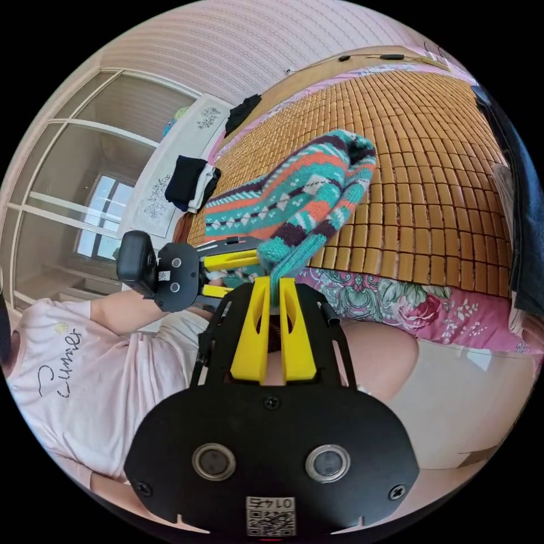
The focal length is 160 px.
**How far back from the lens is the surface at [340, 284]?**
It's 0.256 m away.

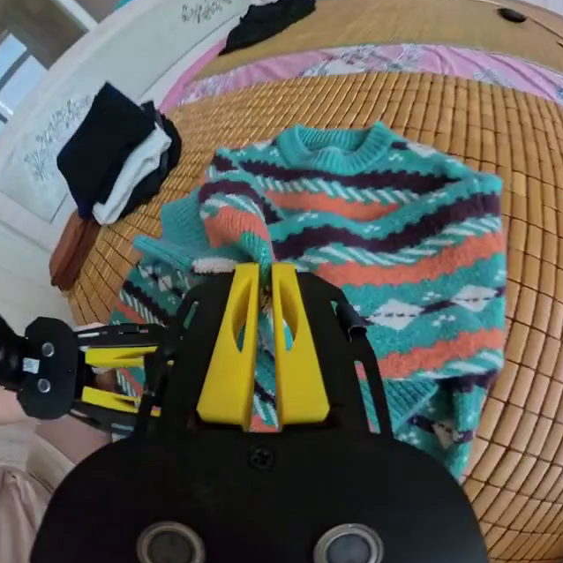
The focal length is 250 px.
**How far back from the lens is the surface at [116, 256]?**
It's 0.575 m away.

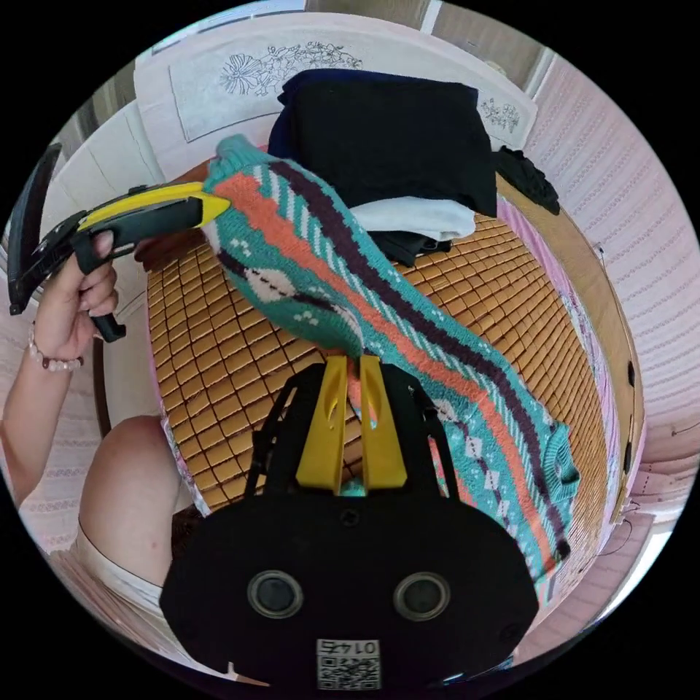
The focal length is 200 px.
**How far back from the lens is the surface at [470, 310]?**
It's 0.321 m away.

